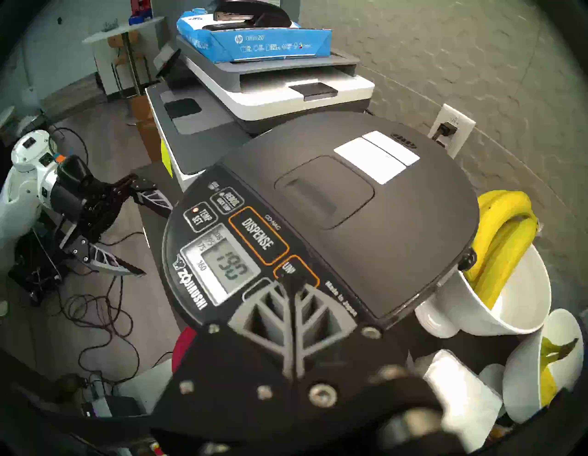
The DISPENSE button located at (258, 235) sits 13.8cm from the camera.
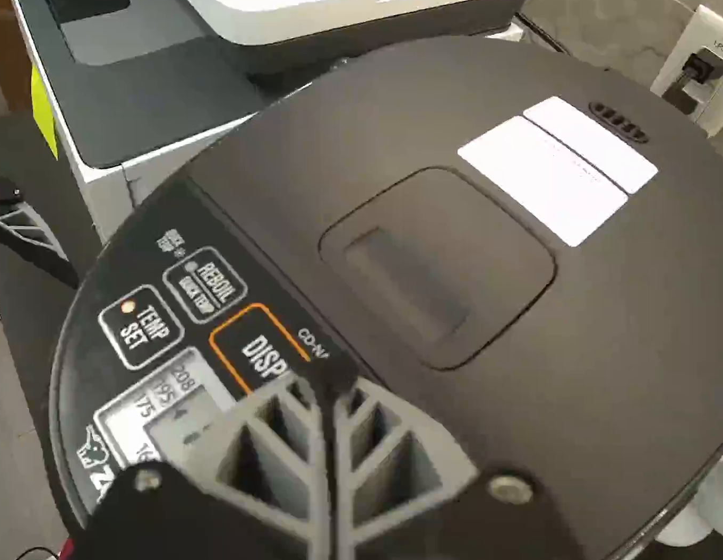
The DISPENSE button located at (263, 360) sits 13.5cm from the camera.
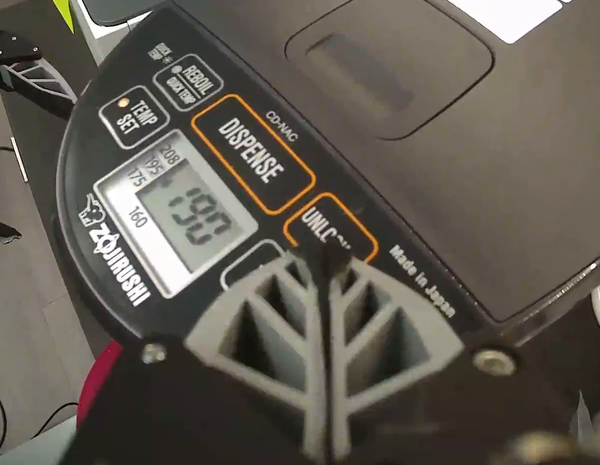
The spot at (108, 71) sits 16.6cm from the camera.
